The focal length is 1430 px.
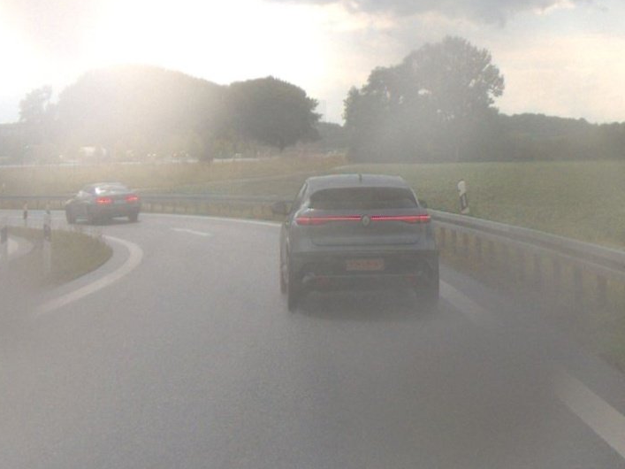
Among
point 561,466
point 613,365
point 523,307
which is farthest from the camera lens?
point 523,307

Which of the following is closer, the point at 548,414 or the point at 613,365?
the point at 548,414

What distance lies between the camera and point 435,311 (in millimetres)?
15390

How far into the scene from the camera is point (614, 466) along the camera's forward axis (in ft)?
24.9

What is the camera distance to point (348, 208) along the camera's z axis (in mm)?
15411

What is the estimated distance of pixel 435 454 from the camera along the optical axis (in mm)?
7958

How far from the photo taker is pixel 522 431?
8544mm

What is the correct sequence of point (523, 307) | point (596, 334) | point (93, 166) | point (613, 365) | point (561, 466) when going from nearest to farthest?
point (561, 466) → point (613, 365) → point (596, 334) → point (523, 307) → point (93, 166)

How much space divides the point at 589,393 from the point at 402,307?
5.44m

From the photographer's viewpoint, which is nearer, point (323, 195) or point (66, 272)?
point (323, 195)

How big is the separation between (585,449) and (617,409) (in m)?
1.51

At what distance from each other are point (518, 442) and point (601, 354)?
13.0 ft

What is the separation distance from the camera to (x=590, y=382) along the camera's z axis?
34.7ft

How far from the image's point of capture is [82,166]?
993 inches

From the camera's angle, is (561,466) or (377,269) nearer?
(561,466)

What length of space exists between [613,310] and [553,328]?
130 cm

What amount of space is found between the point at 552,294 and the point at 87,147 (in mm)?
10439

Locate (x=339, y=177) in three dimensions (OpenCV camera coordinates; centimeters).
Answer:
(30, -59, 1545)

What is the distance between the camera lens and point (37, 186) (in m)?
25.2

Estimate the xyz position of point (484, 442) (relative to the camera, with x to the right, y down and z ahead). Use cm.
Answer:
(100, 114, 827)

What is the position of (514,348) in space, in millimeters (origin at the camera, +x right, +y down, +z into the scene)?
(1776, 948, 12517)

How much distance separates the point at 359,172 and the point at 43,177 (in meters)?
11.0

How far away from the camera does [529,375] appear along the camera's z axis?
35.3 feet
